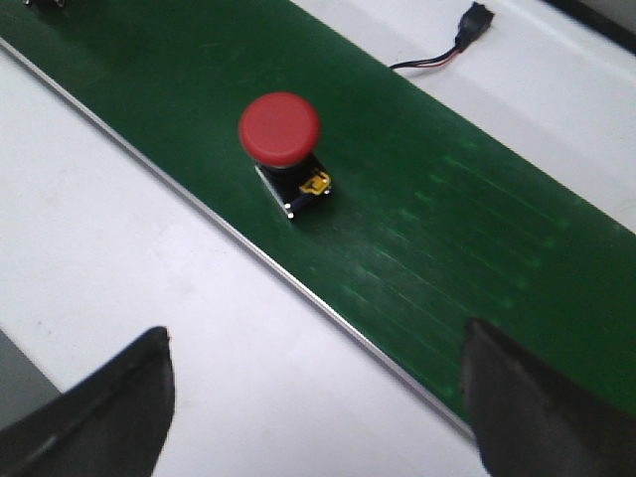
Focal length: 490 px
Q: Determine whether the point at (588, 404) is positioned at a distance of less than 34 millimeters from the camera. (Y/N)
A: N
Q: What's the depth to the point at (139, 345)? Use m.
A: 0.101 meters
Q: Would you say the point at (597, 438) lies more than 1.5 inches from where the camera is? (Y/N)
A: Y
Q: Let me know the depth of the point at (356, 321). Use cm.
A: 27.6 centimeters
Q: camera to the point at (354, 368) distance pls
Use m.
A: 0.335 meters
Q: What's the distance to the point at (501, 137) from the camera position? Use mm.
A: 378 millimeters
